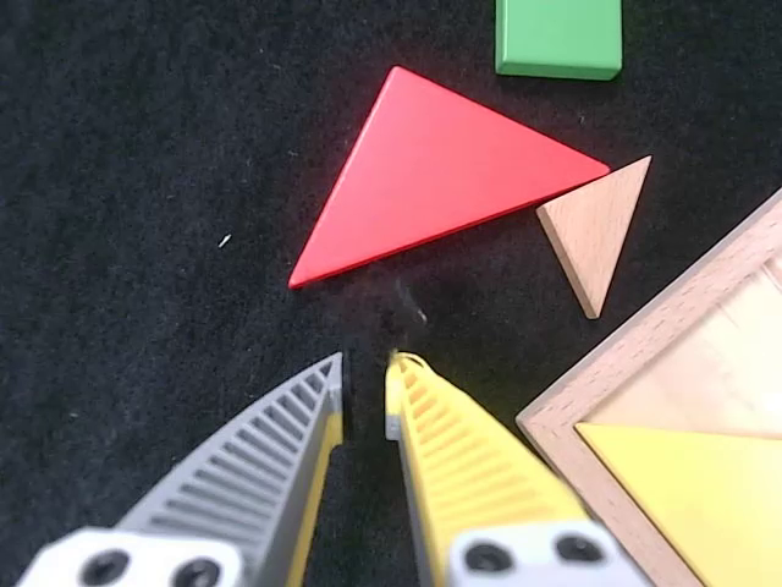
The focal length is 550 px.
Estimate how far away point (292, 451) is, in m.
0.100
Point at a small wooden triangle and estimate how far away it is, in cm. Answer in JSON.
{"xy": [598, 232], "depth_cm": 15.1}
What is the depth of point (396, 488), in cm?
14.9
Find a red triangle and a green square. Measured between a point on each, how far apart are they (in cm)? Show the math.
Red triangle: at (428, 184), depth ≈ 14.8 cm
Green square: at (559, 38), depth ≈ 15.7 cm
Gap across the image ≈ 5.6 cm
Depth gap = 15.7 - 14.8 = 0.9 cm
Total distance = √(gap across the image² + depth gap²) = √(5.6² + 0.9²) = 5.7 cm
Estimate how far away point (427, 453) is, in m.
0.098
